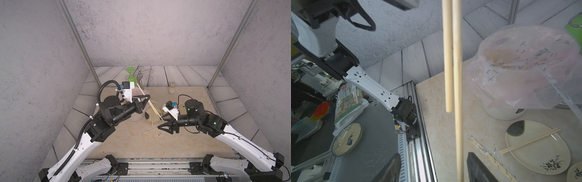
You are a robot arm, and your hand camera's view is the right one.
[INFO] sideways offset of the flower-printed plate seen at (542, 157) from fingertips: 31.8 cm to the right.
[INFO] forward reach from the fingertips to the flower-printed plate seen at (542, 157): 13.4 cm.
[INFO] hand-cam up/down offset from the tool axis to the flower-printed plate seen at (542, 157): 19.5 cm down.
